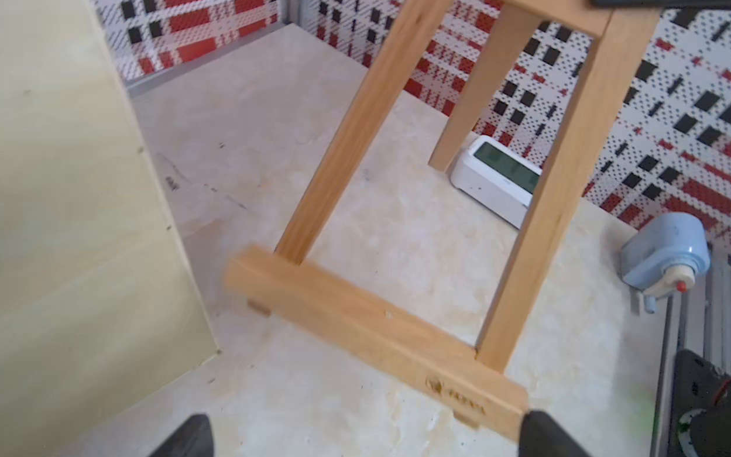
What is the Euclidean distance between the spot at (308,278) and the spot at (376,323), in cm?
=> ~4.6 centimetres.
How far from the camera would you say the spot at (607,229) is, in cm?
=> ~55.8 centimetres.
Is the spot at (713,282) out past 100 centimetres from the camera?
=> Nope.
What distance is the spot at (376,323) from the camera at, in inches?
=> ~9.0 inches.
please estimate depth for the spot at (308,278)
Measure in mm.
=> ~234 millimetres.
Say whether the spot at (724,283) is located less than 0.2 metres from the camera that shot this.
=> Nope.
